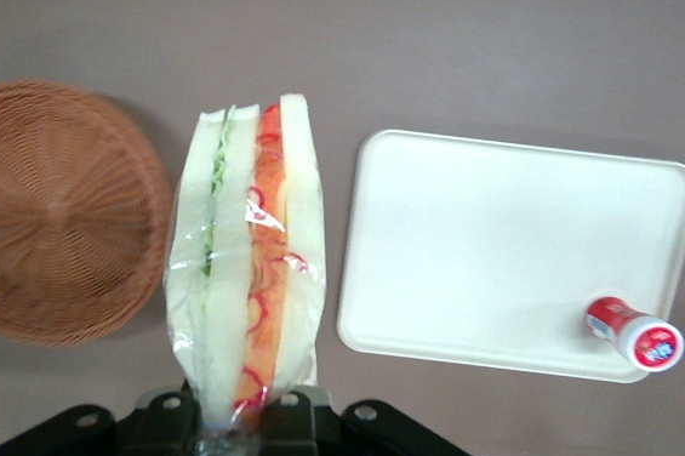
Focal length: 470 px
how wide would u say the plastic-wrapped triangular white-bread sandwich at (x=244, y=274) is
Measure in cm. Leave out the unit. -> 4.5
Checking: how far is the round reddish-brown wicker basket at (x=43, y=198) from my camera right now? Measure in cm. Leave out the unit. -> 55.3
